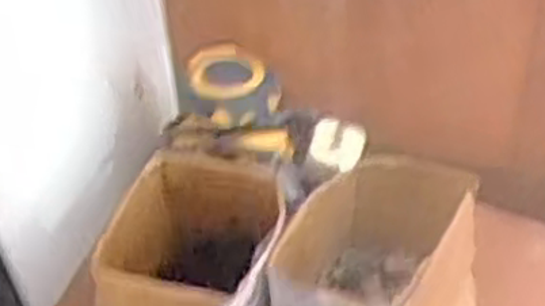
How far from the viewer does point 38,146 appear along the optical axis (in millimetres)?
860

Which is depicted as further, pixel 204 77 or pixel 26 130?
pixel 26 130

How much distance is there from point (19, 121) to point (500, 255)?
16.67 inches

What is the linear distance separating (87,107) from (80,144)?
0.128 feet

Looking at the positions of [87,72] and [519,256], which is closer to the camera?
[519,256]

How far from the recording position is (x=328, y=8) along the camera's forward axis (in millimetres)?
804

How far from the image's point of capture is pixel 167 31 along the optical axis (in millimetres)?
813

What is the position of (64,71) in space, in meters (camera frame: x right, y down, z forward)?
(-0.175, -0.069, 0.819)

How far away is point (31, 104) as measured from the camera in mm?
838

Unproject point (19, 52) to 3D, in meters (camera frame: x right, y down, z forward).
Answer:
(-0.210, -0.084, 0.812)

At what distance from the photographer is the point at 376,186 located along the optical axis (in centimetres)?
70.2

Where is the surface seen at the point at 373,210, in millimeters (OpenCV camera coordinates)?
(75, 43, 714)

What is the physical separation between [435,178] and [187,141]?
18.2cm

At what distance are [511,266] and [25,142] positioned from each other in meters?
0.43

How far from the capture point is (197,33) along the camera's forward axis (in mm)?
833

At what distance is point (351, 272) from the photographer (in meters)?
0.71

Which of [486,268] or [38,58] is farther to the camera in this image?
[38,58]

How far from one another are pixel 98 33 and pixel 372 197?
0.875 ft

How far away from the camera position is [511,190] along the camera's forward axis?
789 mm

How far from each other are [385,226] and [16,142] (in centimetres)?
34.2

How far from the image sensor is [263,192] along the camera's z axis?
69.8 centimetres
